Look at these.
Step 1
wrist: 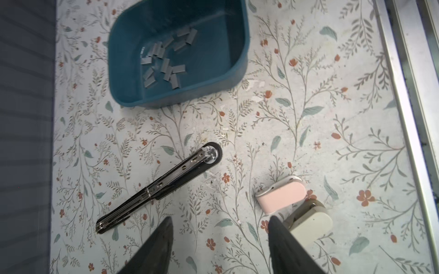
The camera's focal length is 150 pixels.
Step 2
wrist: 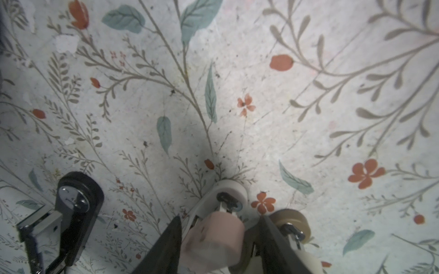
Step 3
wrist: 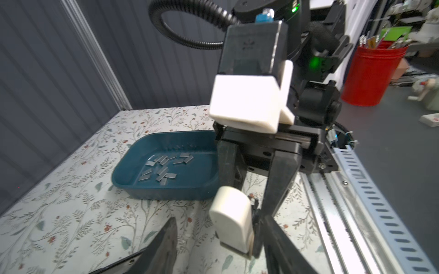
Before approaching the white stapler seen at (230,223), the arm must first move 0.7 cm to the right and 0.5 cm up.
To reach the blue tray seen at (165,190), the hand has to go left.
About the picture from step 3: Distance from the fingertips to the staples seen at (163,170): 33.9 cm.
